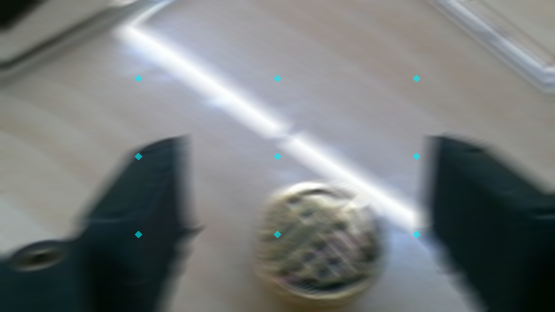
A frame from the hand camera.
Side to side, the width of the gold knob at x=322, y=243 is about 3 centimeters.
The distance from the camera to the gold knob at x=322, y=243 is 12 centimeters.
